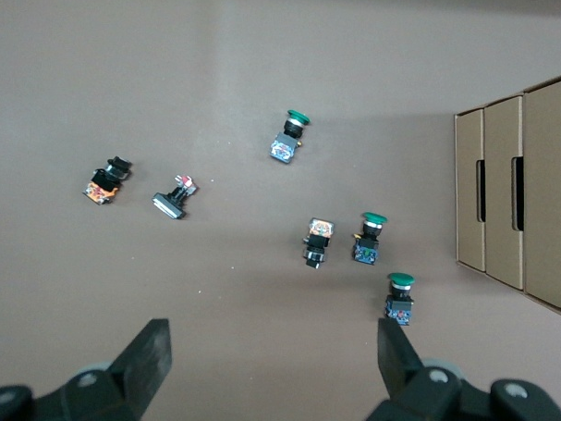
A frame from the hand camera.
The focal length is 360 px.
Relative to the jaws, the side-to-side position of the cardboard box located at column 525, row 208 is 11.0 inches to the right.
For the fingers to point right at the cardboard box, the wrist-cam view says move up.
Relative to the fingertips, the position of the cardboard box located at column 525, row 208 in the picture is higher.
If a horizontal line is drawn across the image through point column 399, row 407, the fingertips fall above it.
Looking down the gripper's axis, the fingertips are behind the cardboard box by 9.9 inches.
